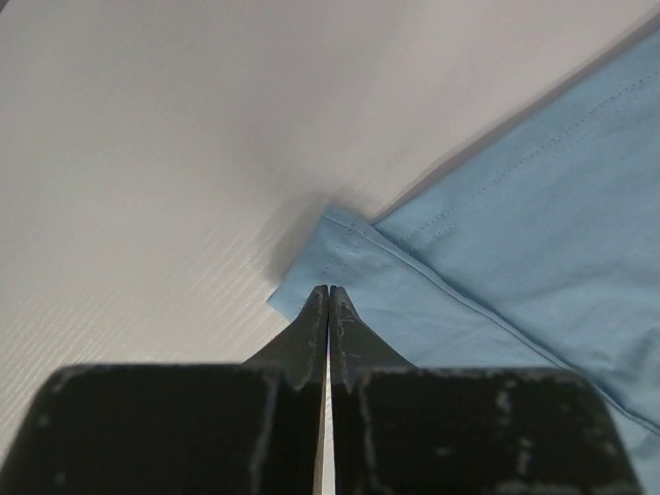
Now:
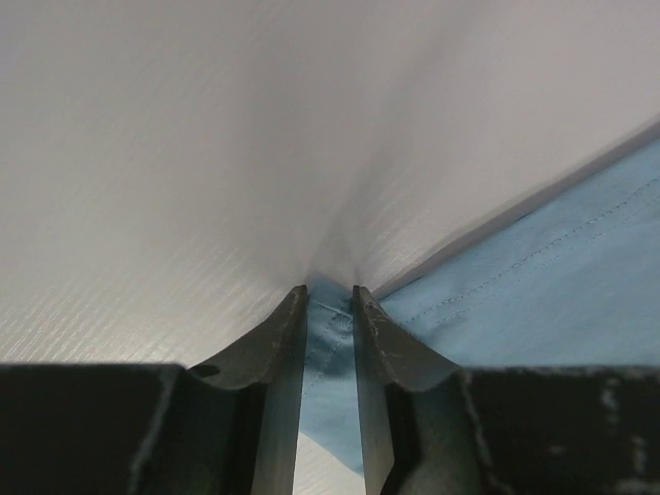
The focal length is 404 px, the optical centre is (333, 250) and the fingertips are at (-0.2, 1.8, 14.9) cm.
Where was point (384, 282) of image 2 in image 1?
[386, 202]
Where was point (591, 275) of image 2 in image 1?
[561, 187]
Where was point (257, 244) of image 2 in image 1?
[278, 172]
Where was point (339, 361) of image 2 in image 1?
[351, 274]
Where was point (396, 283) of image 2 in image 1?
[397, 202]
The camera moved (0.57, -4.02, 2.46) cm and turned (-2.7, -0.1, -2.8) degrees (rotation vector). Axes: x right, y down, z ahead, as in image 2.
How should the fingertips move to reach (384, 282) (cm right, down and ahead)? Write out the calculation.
Match in image 1: (386, 202)
Lens distortion: small
Without the rotation = (386, 202) rotated by (2.7, 0.1, 2.8) degrees = (390, 185)
Shift in y = 185 - 282 = -97 px
Pixels from centre = 185 - 250 = -65 px
Depth = (focal length * move down - pixels from centre * move ahead) / shift = (404 * (-4.02) - (-65) * 2.46) / (-97) = (-1624.08 - (-159.9)) / (-97) = -1464.18 / (-97) = 15.1 cm
Right of the camera = (x - centre x) * depth / focal length = (384 - 333) * 15.1 / 404 = 1.9 cm
Down from the camera = (y - centre y) * depth / focal length = (282 - 250) * 15.1 / 404 = 1.2 cm
From the fingertips = (right, down, depth) - fingertips = (1.9, 1.2, 15.1) - (-0.2, 1.8, 14.9) = (2.1, -0.6, 0.2) cm
Would closing now pinch that exact spot? maybe
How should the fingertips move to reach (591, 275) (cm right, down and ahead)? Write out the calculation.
Match in image 1: (561, 187)
Lens distortion: small
Without the rotation = (561, 187) rotated by (2.7, 0.1, 2.8) degrees = (567, 179)
Shift in y = 179 - 275 = -96 px
Pixels from centre = 179 - 250 = -71 px
Depth = (focal length * move down - pixels from centre * move ahead) / shift = (404 * (-4.02) - (-71) * 2.46) / (-96) = (-1624.08 - (-174.66)) / (-96) = -1449.42 / (-96) = 15.1 cm
Right of the camera = (x - centre x) * depth / focal length = (591 - 333) * 15.1 / 404 = 9.6 cm
Down from the camera = (y - centre y) * depth / focal length = (275 - 250) * 15.1 / 404 = 0.9 cm
From the fingertips = (right, down, depth) - fingertips = (9.6, 0.9, 15.1) - (-0.2, 1.8, 14.9) = (9.8, -0.9, 0.2) cm
Would closing now pinch that exact spot? no
